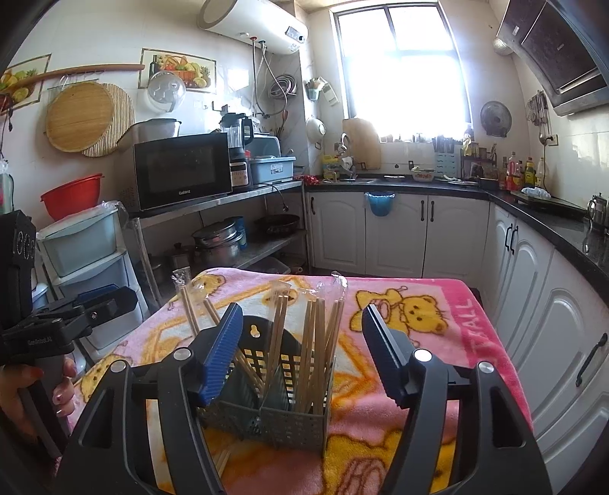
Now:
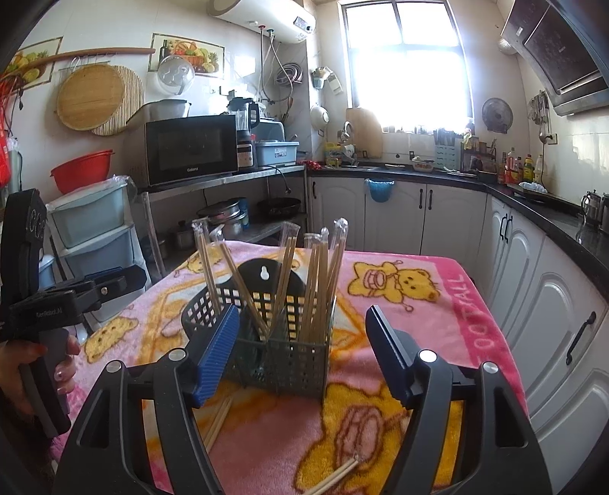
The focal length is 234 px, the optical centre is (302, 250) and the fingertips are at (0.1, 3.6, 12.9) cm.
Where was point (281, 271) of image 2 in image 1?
[273, 330]
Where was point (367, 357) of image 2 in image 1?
[371, 406]
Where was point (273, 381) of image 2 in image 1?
[270, 437]
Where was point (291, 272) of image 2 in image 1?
[284, 331]
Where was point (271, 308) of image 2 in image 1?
[264, 365]
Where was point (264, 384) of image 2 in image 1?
[261, 438]
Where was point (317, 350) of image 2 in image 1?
[316, 411]
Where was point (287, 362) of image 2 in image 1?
[284, 420]
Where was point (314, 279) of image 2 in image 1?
[310, 338]
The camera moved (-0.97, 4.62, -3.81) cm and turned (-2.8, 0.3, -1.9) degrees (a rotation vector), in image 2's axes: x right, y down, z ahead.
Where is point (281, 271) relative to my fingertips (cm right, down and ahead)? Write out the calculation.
In image 1: (273, 330)
Lens distortion: too large to triangulate
Estimated depth ≈ 26.8 cm
Right of the camera = (x − centre x) × depth / focal length = (281 − 302) × 26.8 / 234 = -2.4 cm
Down from the camera = (y − centre y) × depth / focal length = (271 − 250) × 26.8 / 234 = 2.4 cm
Offset = (right, down, depth) − fingertips = (-2.4, 2.4, 26.8) − (0.1, 3.6, 12.9) = (-2.5, -1.2, 13.9) cm
Would closing now pinch that exact spot? no
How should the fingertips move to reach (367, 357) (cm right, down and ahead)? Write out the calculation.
In image 1: (371, 406)
Lens distortion: too large to triangulate
Estimated depth ≈ 30.1 cm
Right of the camera ≈ 9.4 cm
Down from the camera ≈ 15.3 cm
Offset = (right, down, depth) − fingertips = (9.4, 15.3, 30.1) − (0.1, 3.6, 12.9) = (9.3, 11.7, 17.2) cm
Would closing now pinch that exact spot? no
